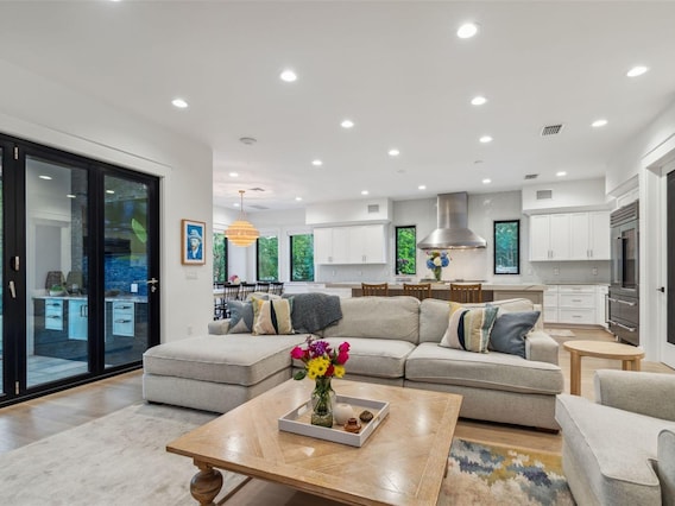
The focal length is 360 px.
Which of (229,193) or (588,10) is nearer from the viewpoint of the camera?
(588,10)

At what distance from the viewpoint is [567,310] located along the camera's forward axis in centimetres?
681

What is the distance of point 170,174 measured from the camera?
4.54 meters

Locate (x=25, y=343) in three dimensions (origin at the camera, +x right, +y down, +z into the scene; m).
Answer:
(-2.76, 0.81, 3.23)

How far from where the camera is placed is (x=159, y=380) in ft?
9.92

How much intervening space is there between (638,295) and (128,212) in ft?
21.0

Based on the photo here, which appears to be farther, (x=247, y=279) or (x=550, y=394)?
(x=247, y=279)

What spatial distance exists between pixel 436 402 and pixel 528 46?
2673mm

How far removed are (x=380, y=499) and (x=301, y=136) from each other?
13.8ft

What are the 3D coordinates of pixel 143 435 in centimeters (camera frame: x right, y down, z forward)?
(-134, 126, 250)

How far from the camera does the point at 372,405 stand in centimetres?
193

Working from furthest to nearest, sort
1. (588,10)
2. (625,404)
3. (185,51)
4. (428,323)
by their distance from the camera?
(428,323)
(185,51)
(588,10)
(625,404)

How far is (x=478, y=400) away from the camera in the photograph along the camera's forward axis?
8.57 feet

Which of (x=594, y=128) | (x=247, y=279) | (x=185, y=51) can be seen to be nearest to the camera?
(x=185, y=51)

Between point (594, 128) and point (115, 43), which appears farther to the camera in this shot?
point (594, 128)

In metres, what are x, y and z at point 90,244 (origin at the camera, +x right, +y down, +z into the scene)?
(-2.57, -0.09, 3.78)

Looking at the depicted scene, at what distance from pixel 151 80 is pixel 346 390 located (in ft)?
10.3

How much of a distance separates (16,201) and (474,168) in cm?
598

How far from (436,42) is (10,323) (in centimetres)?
417

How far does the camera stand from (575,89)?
3405mm

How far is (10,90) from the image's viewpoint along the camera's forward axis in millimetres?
3033

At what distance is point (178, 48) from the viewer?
2.78 meters

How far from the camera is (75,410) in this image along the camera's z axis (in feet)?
9.77
